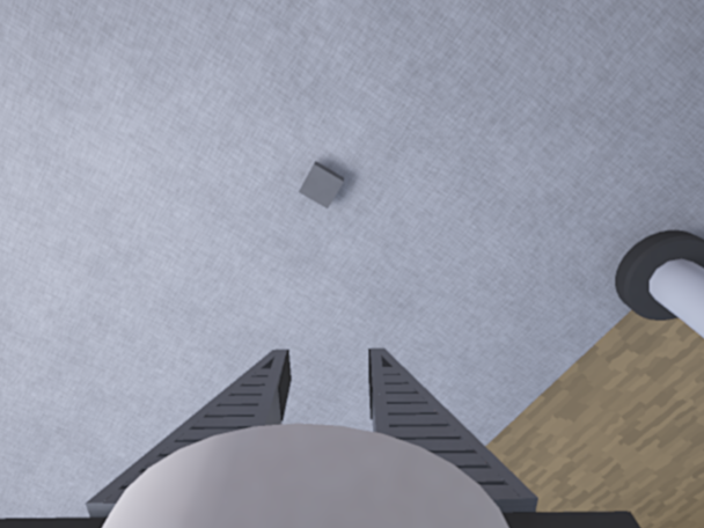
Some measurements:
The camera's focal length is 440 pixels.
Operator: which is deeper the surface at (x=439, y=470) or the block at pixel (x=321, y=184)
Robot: block at pixel (x=321, y=184)
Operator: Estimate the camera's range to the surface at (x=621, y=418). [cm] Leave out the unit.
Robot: 141.8
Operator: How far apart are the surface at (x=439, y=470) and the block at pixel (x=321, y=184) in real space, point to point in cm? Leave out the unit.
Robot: 33.9
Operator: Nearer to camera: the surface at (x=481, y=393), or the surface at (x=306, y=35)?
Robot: surface at (x=306, y=35)
